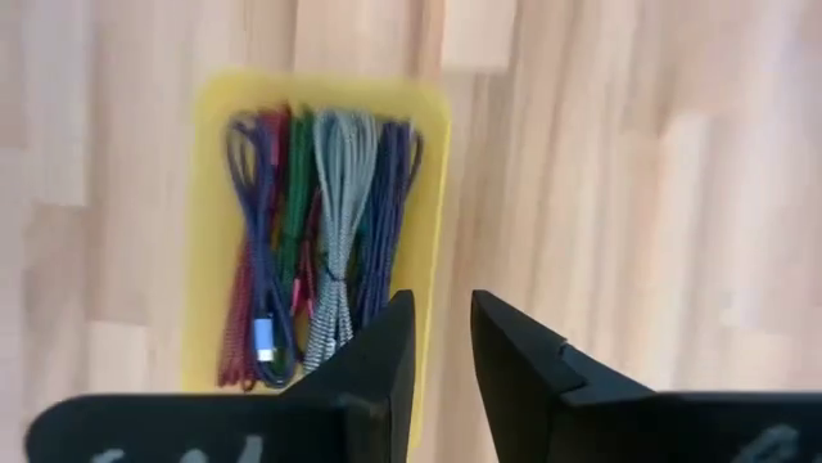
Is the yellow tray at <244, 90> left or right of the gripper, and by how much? 0.109 m to the left.
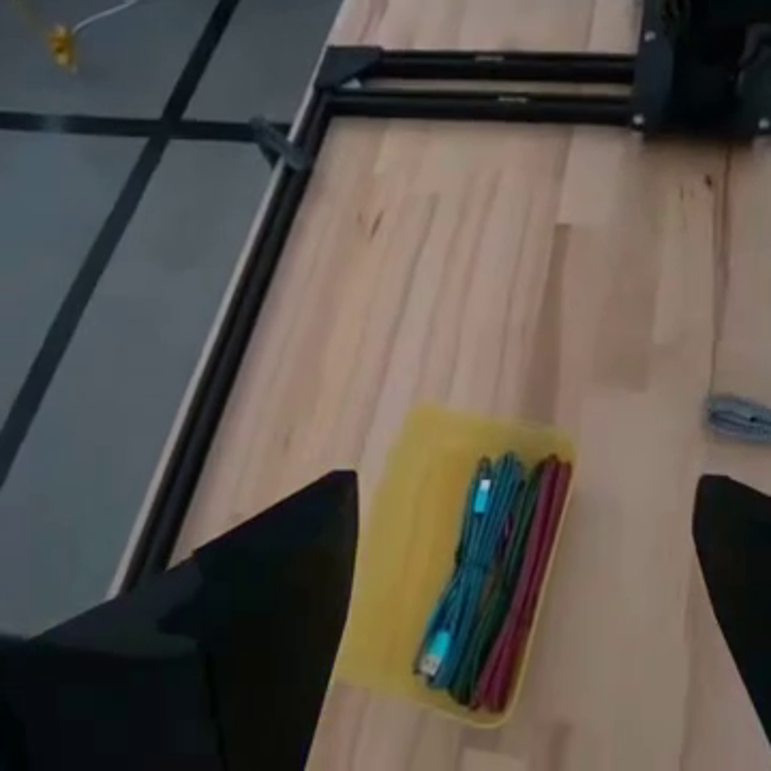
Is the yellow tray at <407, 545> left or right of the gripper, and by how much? 0.062 m to the left.
